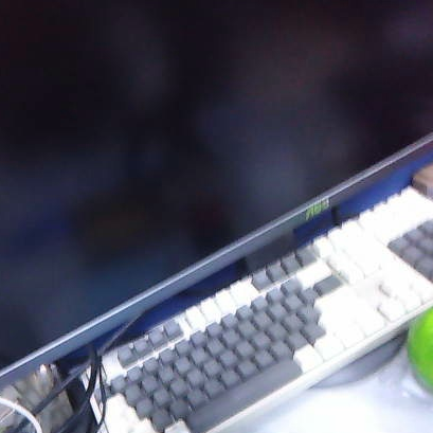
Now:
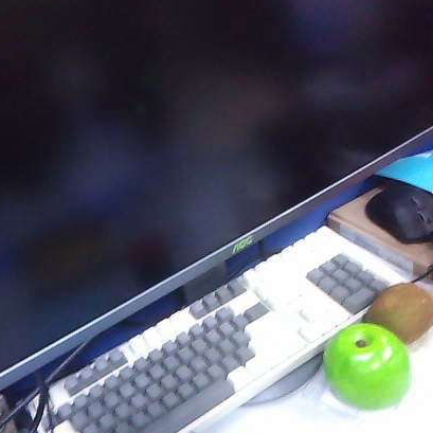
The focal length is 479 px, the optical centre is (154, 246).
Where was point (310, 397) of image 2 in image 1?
[389, 383]
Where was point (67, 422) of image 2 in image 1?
[120, 396]
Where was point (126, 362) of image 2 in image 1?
[182, 335]
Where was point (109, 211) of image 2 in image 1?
[164, 170]
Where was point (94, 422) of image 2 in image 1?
[148, 398]
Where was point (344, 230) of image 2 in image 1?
[432, 193]
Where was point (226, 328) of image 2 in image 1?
[293, 302]
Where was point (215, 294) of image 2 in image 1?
[281, 264]
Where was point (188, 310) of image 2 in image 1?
[251, 281]
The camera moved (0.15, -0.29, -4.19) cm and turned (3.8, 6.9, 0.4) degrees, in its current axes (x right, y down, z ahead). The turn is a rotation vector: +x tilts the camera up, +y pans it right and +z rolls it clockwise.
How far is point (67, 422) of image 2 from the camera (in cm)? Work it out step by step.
In image 1: (120, 396)
Lens distortion: small
Without the rotation = (120, 396) rotated by (-3.8, -6.9, -0.4) degrees = (61, 435)
Disparity in y = 435 - 422 = 13 px
Pixels from centre = 435 - 246 = 189 px
Depth = (focal length * move down - pixels from centre * move ahead) / disparity = (479 * (-0.29) - 189 * (-4.19)) / 13 = (-138.91 - (-791.91)) / 13 = 653 / 13 = 50.2 cm
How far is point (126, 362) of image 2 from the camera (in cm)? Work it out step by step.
In image 1: (182, 335)
Lens distortion: small
Without the rotation = (182, 335) rotated by (-3.8, -6.9, -0.4) degrees = (125, 368)
Disparity in y = 368 - 362 = 6 px, too small to triangulate
Depth by eye ≈ 55.2 cm
